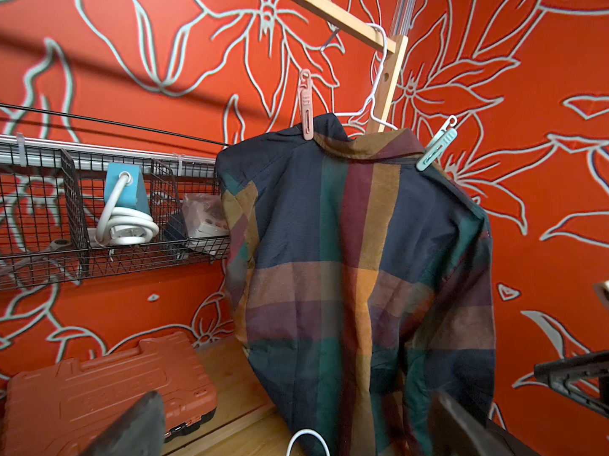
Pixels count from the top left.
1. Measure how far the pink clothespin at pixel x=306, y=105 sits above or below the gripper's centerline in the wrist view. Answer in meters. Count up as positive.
0.073
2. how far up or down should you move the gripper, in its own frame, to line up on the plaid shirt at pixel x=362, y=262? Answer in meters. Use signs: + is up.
-0.094
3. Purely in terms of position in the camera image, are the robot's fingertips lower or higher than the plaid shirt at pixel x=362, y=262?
lower
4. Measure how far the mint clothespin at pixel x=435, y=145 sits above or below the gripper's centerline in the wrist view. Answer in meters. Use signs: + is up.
0.030
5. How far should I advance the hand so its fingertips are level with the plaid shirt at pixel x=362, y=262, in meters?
0.252
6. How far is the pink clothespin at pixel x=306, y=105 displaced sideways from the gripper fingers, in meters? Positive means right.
0.009
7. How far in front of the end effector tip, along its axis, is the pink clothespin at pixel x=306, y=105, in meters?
0.312
